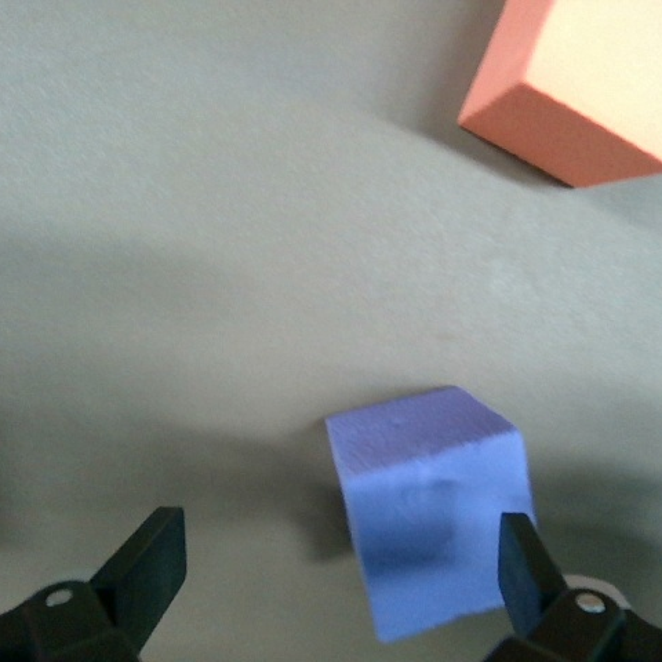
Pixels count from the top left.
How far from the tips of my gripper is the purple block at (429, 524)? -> 0.027 m.
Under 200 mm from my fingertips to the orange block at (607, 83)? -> Yes.
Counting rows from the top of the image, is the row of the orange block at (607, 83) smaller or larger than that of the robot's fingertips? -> Smaller.
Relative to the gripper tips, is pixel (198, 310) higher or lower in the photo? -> Higher.
